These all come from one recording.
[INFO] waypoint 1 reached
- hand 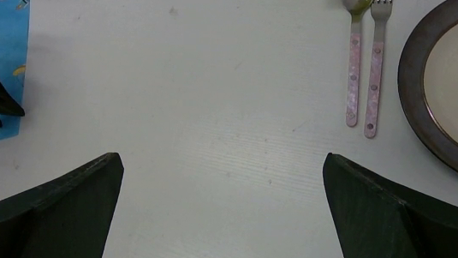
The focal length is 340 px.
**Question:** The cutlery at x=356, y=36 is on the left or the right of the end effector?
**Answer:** Right.

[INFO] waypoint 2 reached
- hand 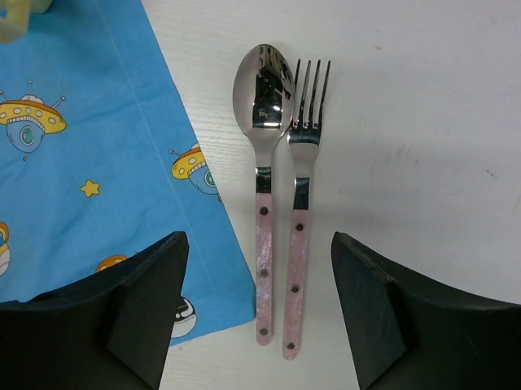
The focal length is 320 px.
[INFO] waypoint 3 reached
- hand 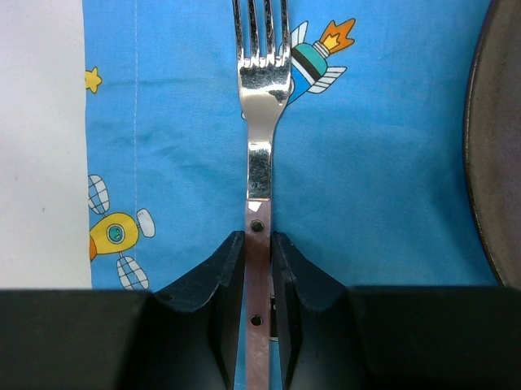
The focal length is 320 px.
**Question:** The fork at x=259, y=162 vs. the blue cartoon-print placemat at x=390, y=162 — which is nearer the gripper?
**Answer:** The fork.

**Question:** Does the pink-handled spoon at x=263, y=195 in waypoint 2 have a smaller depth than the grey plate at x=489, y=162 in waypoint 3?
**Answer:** No.

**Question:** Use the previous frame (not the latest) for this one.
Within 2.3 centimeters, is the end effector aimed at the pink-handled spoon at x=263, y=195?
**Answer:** No.

